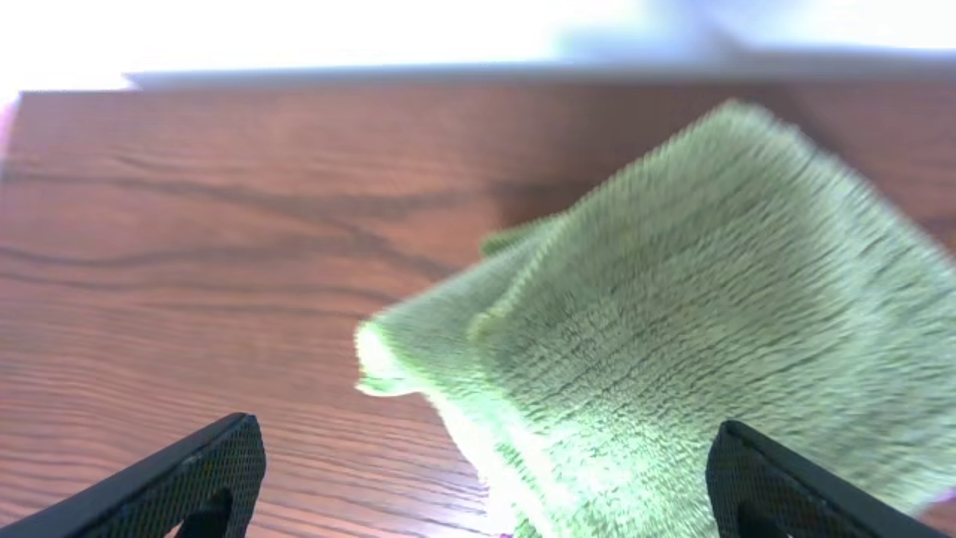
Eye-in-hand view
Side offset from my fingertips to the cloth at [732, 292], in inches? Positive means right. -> 2.9
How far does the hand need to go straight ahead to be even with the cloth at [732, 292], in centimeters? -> 5.1
